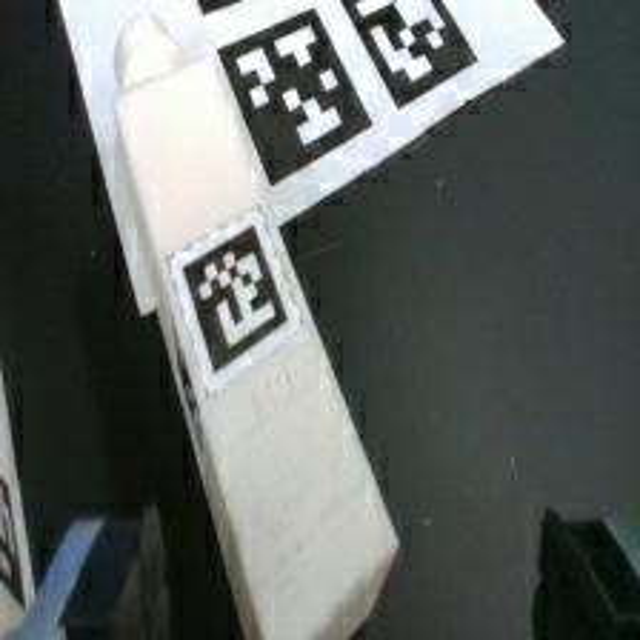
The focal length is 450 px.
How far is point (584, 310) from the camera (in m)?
0.168
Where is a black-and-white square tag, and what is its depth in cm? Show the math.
Position in the image: (235, 295)
Edges: (186, 317), (283, 283)
Span in the image = √((283 − 186)² + (317 − 283)²) = 103 px
True span ≈ 2.4 cm
Depth = focal length × true span ÷ span in the image = 450 × 2.4 ÷ 103 = 10.5 cm
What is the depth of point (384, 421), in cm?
14.1
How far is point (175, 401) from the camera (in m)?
0.135
